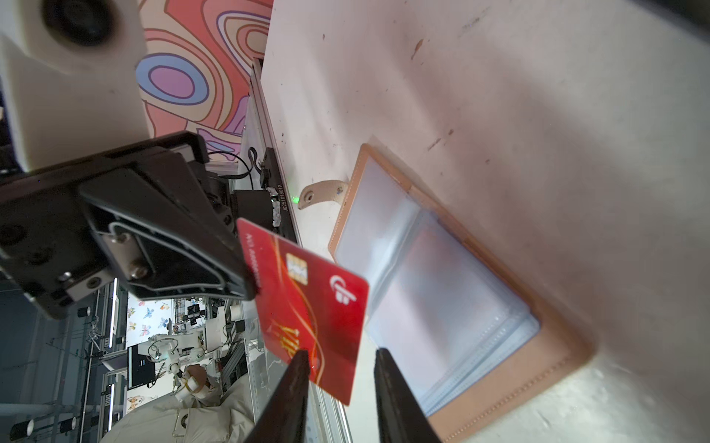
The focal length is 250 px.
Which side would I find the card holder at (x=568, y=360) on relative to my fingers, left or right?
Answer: right
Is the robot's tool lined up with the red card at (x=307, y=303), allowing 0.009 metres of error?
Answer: nope
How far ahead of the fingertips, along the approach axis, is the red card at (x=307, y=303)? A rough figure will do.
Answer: 1 centimetre
